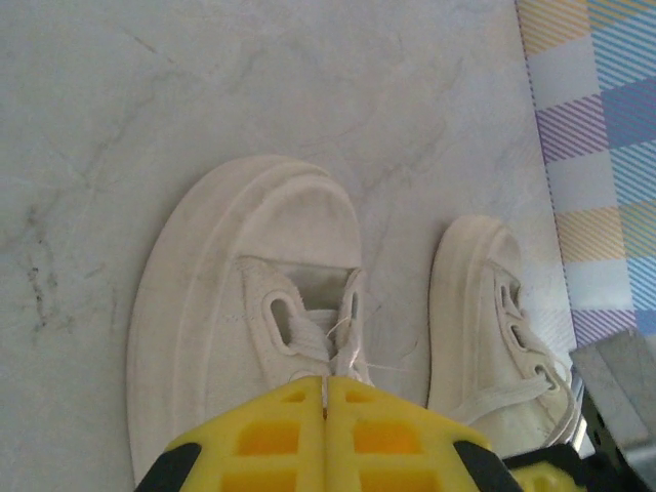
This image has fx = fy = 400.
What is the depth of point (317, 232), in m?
0.165
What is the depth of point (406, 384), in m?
0.292
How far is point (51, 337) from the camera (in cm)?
13.9
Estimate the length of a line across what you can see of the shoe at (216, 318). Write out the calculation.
Real size ~ 9.2 cm
Edge pixels: (131, 323), (360, 310)
Apparent size = sqrt((360 - 131)**2 + (323 - 310)**2) = 229 px
